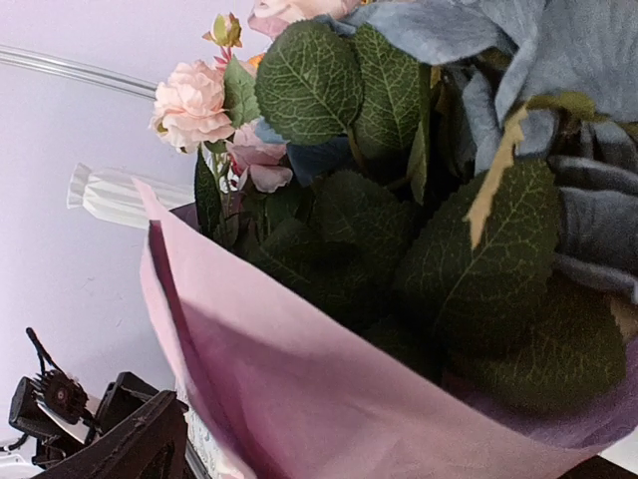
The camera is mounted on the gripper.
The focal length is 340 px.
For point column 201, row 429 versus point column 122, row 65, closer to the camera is point column 201, row 429.
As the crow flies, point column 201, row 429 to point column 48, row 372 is 299 millimeters.
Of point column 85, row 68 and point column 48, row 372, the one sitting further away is point column 85, row 68.
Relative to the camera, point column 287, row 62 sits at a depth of 96 millimeters.
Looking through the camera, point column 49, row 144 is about 547 millimeters away.
